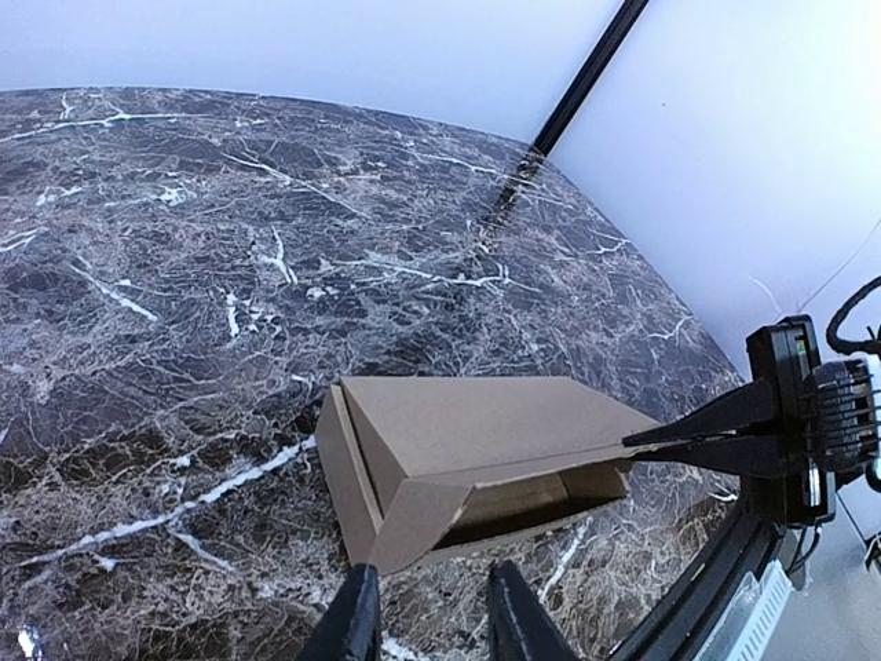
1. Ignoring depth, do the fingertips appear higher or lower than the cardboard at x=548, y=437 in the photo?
In the photo, the fingertips appear lower than the cardboard at x=548, y=437.
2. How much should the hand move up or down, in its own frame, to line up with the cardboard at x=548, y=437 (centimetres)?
The gripper should go 5.4 centimetres down.
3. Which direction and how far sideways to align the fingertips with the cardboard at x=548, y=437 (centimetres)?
My estimate is 5.7 centimetres right.
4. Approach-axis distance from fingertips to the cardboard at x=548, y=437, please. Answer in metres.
Looks like 0.126 metres.
